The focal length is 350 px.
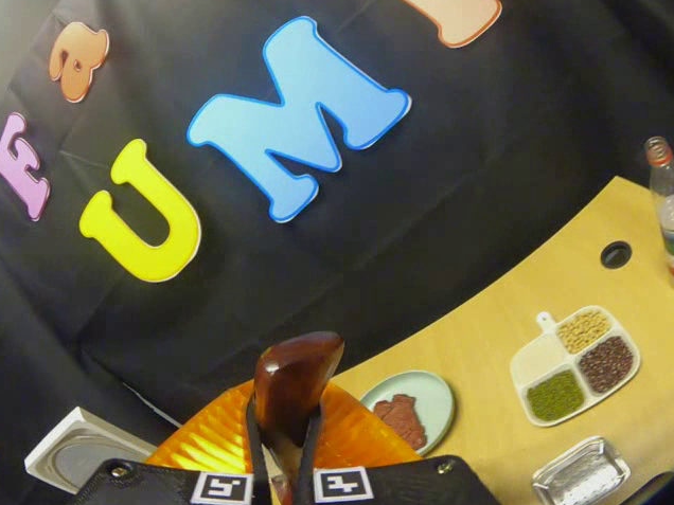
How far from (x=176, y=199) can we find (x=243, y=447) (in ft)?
2.144

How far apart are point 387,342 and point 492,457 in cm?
42.1

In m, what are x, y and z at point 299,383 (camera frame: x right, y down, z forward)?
(-0.010, 0.047, 0.100)

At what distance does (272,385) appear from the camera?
97 millimetres

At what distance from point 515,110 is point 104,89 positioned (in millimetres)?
852

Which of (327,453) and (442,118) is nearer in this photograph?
(327,453)

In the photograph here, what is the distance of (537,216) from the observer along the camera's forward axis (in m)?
0.579

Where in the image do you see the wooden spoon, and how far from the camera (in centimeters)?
(291, 388), 9.9 centimeters

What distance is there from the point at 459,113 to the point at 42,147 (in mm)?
984

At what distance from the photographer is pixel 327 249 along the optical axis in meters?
0.652

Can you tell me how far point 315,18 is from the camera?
471 millimetres

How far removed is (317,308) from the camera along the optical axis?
70.7 centimetres

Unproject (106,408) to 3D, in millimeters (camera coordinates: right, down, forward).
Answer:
(-689, 580, 779)

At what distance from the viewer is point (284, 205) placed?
625 millimetres

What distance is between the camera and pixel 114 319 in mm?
762

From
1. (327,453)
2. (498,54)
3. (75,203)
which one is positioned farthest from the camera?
(75,203)

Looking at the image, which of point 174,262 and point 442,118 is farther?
point 174,262

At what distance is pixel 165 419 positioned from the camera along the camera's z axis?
0.847m
